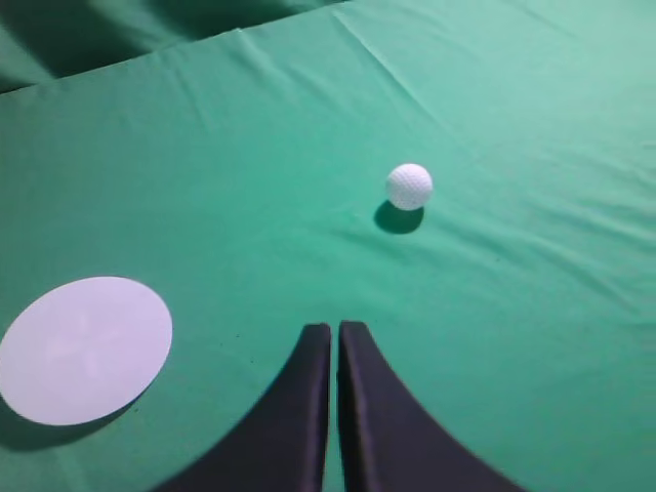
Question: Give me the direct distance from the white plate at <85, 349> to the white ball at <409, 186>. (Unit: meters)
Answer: 0.28 m

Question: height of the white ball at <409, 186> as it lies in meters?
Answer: 0.04 m

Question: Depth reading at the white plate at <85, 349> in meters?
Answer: 0.37 m

